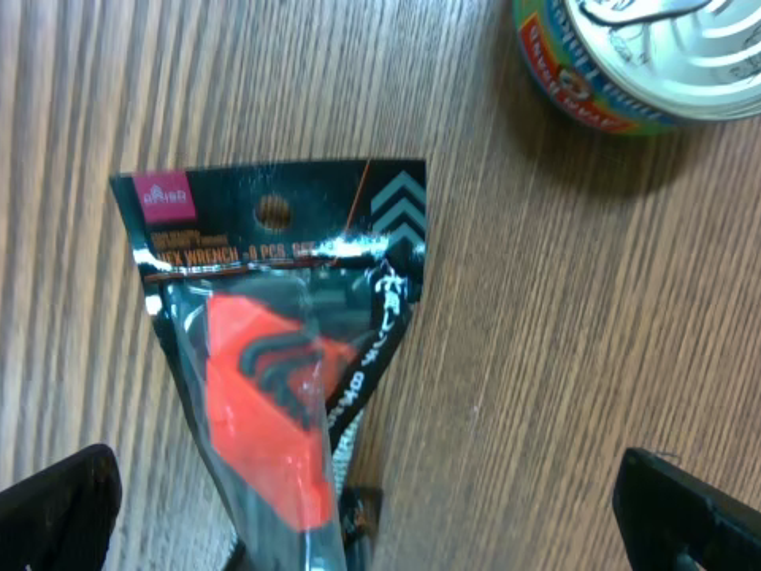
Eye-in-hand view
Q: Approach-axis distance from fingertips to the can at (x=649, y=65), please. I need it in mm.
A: About 52 millimetres
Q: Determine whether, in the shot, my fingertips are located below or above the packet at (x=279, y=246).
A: Below
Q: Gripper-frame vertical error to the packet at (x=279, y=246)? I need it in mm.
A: Up: 24 millimetres
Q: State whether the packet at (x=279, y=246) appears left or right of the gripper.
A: Left
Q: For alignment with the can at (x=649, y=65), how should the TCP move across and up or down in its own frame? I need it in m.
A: Right: 0.062 metres, up: 0.068 metres
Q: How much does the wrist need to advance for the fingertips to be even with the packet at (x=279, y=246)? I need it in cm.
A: About 5.6 centimetres
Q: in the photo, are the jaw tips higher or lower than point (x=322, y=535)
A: Higher
